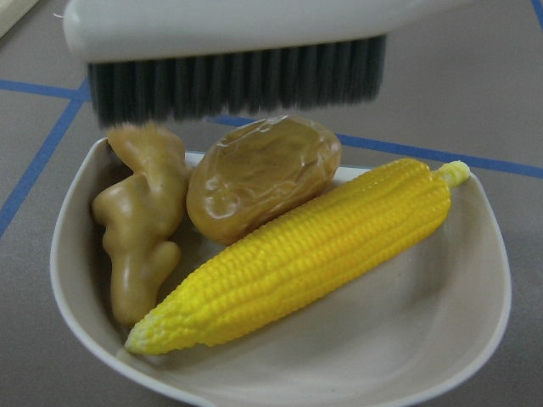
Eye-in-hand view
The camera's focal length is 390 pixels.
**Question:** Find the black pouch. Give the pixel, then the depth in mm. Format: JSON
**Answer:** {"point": null, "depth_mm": null}

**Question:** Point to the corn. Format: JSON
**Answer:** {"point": [314, 255]}

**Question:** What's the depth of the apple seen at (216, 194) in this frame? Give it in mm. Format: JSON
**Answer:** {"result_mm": null}

